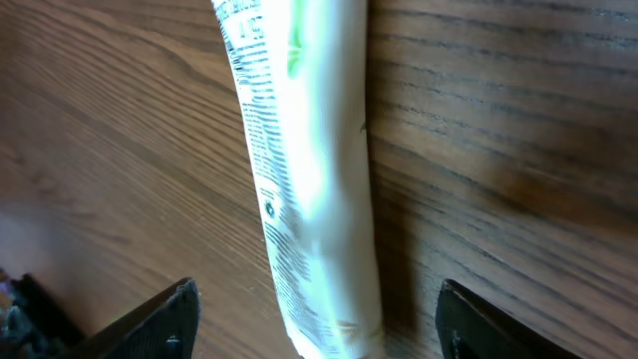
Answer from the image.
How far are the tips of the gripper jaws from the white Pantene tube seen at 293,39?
roughly 0.079 m

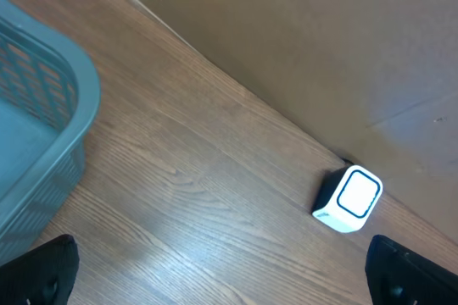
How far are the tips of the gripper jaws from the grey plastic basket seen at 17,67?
roughly 0.348 m

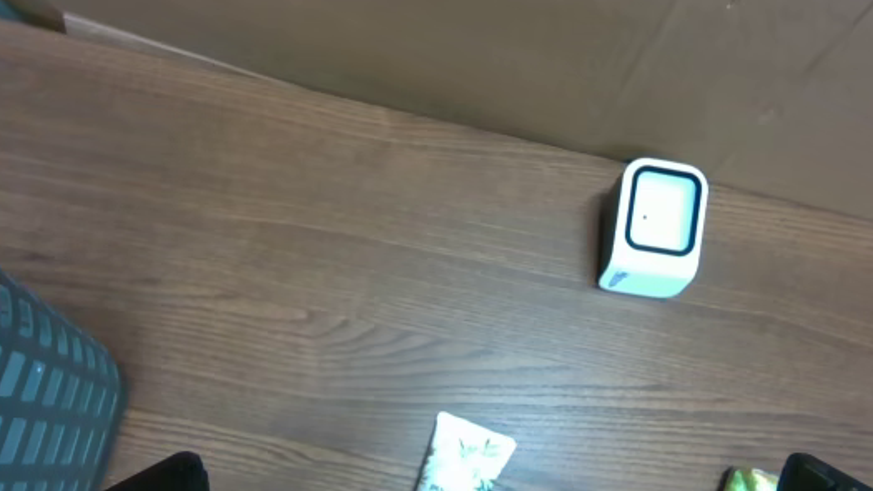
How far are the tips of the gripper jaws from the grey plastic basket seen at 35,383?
roughly 0.364 m

